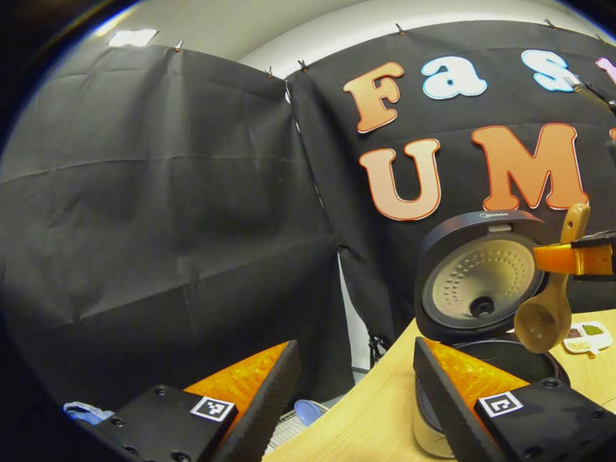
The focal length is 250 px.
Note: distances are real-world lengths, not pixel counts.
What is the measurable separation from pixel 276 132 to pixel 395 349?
1046 mm

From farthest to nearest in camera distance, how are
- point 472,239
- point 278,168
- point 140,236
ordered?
point 278,168 > point 140,236 > point 472,239

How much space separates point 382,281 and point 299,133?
901 mm

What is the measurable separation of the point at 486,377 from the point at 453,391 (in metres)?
0.021

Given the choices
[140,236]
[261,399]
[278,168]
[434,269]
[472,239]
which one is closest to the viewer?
[261,399]

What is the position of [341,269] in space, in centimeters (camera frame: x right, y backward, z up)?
(15.5, -111.8, -20.3)

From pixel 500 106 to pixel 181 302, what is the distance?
3.744ft

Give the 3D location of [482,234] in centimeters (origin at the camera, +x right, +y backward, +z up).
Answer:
(21.0, -24.2, -0.3)

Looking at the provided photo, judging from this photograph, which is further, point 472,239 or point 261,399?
point 472,239

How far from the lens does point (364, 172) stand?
0.967 metres

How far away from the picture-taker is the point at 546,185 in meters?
0.430

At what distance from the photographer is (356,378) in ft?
3.969

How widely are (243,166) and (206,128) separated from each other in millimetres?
216

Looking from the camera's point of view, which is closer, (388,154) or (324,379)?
(388,154)

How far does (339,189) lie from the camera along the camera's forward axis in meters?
1.041

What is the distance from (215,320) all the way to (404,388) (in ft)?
1.756

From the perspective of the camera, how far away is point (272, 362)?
0.378ft

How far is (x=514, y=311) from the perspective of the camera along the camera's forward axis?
0.276 m

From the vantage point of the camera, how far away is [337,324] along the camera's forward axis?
106.8 centimetres

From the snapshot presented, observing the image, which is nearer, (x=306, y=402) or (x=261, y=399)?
(x=261, y=399)

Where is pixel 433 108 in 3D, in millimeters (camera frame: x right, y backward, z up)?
(414, -665, 498)

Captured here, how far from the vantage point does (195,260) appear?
24.57 inches

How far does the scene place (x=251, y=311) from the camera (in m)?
0.720
